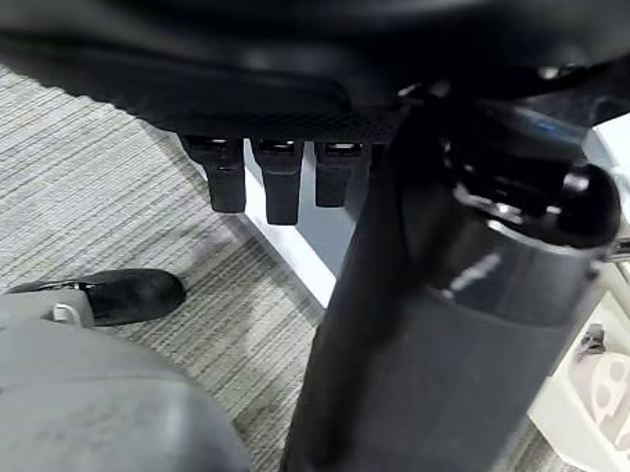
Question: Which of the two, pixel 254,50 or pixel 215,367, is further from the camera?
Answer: pixel 215,367

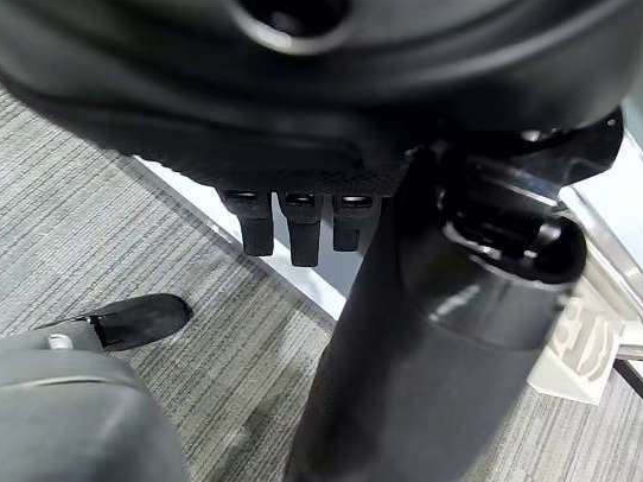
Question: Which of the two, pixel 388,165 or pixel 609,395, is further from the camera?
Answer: pixel 609,395

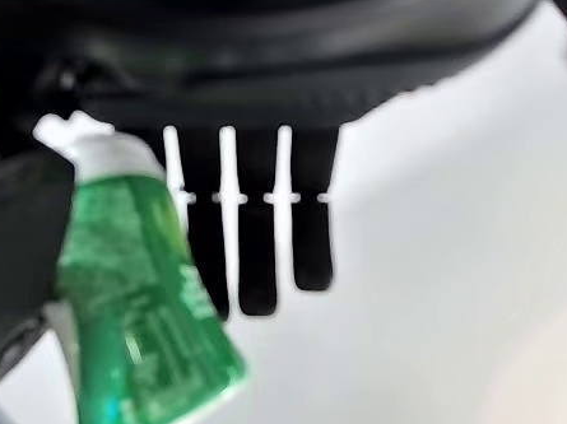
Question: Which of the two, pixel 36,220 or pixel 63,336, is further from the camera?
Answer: pixel 63,336

